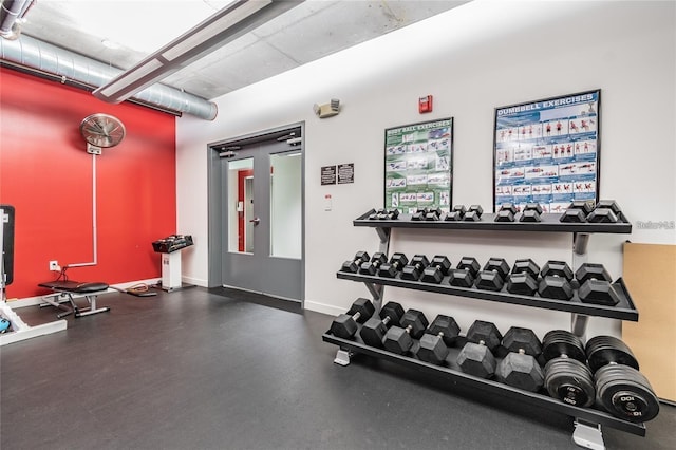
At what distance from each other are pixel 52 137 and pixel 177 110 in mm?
1576

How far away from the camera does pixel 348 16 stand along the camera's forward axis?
109 inches

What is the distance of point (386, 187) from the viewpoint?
3.07m

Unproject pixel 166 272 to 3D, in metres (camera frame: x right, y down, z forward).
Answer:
(-2.71, 0.74, 4.77)

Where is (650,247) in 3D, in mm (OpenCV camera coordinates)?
(1991, 145, 1927)

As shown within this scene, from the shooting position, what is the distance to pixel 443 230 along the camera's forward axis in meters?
2.75

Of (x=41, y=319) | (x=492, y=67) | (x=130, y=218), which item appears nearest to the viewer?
(x=492, y=67)

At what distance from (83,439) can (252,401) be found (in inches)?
33.2

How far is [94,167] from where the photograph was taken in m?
4.27

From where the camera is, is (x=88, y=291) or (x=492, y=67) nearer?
(x=492, y=67)

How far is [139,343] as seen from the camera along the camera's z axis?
2738mm

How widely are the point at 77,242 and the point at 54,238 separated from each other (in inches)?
9.9

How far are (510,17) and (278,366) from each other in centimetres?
332

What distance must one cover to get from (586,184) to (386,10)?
2177 millimetres

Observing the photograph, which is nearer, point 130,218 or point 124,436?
point 124,436

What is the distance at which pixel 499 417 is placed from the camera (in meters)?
1.75

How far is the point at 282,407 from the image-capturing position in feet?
6.03

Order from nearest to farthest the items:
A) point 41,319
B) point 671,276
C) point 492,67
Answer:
point 671,276, point 492,67, point 41,319

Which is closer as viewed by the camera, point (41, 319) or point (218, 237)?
point (41, 319)

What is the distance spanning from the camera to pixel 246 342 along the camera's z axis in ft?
9.16

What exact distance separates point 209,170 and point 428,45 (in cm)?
365

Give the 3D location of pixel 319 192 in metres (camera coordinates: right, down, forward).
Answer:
(-0.22, -0.39, 3.61)

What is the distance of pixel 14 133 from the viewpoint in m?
3.68
